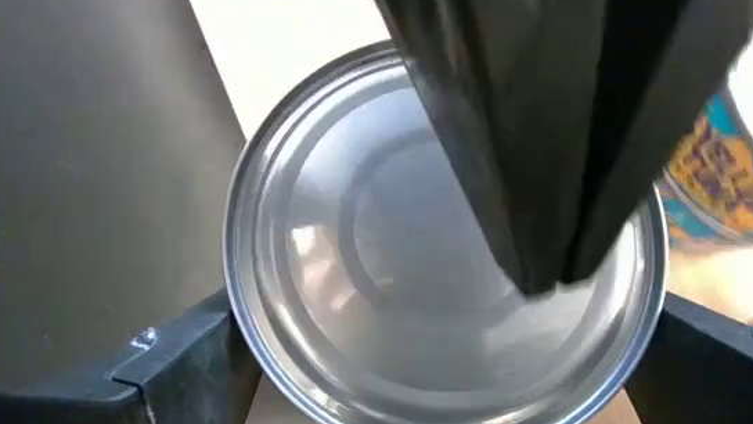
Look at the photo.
How far is the round silver tin at (449, 372) from where the fingertips are (centimetres)? A rough figure will do. Just the number.
Answer:
2
